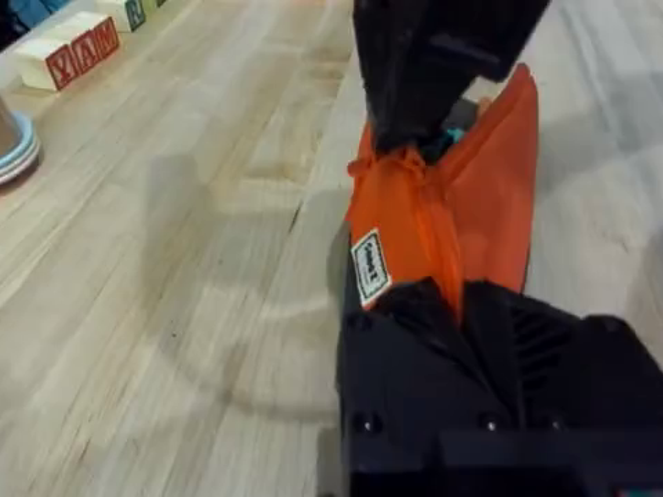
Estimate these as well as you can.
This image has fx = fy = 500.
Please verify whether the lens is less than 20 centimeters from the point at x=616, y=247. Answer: No
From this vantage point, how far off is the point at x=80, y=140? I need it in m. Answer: About 0.378 meters
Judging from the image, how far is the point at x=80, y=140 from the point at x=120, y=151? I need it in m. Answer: About 0.036 meters
